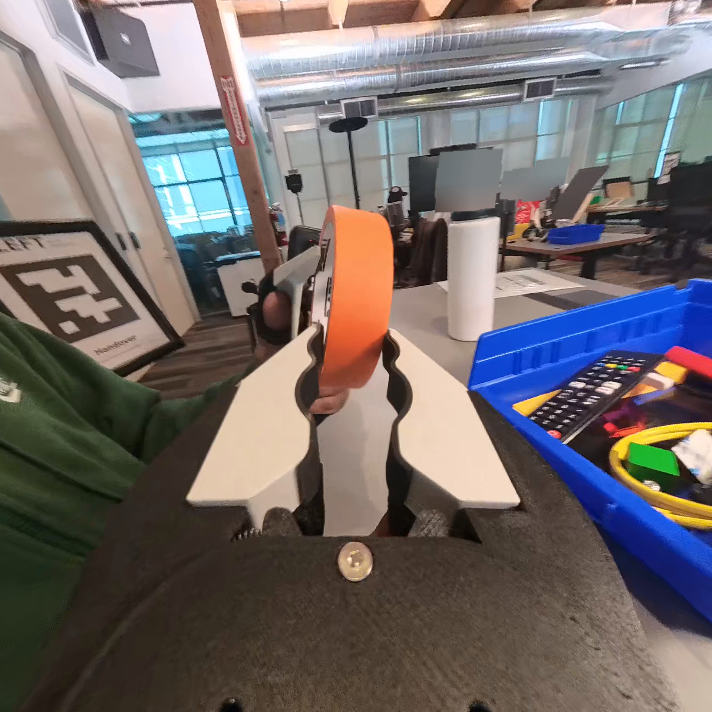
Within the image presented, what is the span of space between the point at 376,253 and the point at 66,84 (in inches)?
152.06

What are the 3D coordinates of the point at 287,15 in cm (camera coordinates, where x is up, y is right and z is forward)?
(432.9, -86.9, 379.2)

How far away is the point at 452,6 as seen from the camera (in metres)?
3.852

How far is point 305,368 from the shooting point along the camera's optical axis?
0.103m

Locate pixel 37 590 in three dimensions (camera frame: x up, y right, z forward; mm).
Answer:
(-144, -195, 183)

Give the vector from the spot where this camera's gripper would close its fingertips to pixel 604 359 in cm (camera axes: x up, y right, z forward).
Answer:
(-1.8, 25.9, 15.8)

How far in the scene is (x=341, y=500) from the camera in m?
0.257

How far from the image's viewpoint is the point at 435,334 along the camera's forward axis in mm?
550

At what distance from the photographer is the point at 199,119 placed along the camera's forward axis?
3874 millimetres

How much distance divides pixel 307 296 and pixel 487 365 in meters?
0.181

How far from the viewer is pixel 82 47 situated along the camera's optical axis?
2.640 m

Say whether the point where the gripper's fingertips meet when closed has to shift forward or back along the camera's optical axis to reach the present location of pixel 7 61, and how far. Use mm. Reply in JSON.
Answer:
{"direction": "forward", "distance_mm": 1814}

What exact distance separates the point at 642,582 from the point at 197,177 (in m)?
5.903

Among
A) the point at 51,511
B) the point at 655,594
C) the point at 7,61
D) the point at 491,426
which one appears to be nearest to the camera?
the point at 491,426

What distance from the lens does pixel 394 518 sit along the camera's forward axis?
9.00 inches

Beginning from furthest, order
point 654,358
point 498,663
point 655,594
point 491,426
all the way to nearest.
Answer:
point 654,358 → point 655,594 → point 491,426 → point 498,663

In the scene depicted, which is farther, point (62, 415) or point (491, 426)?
point (62, 415)

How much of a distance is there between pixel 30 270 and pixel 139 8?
4496 mm

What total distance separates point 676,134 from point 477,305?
7519 millimetres

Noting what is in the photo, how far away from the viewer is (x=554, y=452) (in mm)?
210

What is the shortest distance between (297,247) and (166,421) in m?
0.270

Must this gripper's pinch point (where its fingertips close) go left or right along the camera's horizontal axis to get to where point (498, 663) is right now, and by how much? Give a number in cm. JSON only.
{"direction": "right", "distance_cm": 2.0}

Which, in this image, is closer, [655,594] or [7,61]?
[655,594]

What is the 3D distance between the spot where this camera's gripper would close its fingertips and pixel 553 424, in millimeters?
215

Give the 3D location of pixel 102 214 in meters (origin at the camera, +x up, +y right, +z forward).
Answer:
(1.227, -2.189, 2.584)

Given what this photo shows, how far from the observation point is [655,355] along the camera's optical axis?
289mm

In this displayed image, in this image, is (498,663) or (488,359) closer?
(498,663)
